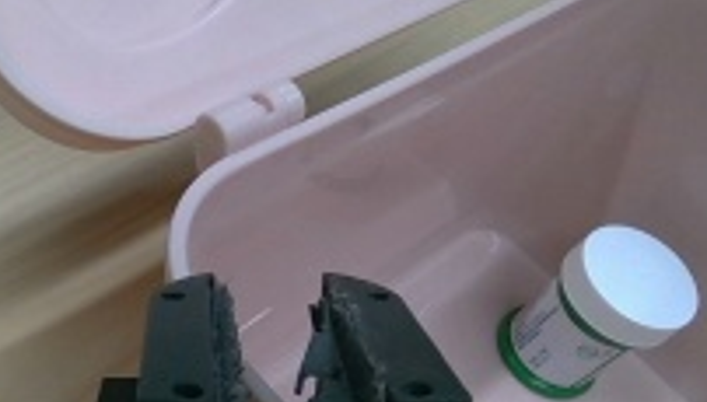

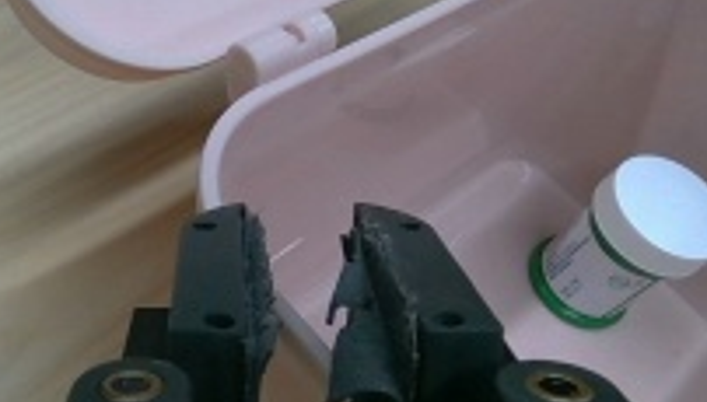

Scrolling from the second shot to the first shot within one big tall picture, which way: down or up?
up
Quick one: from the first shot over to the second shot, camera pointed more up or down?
down
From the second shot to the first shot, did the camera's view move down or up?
up
